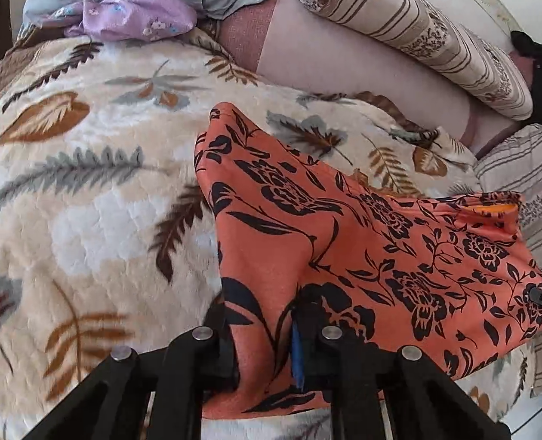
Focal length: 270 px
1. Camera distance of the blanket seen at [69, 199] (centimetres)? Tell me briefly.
Roughly 21.9 cm.
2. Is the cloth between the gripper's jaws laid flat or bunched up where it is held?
Bunched up
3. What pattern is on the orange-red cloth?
Black flowers and leaves
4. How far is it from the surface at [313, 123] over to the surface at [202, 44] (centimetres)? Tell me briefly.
My estimate is 27.2 cm.
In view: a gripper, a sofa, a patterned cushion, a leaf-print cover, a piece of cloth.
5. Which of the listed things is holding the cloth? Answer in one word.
Gripper
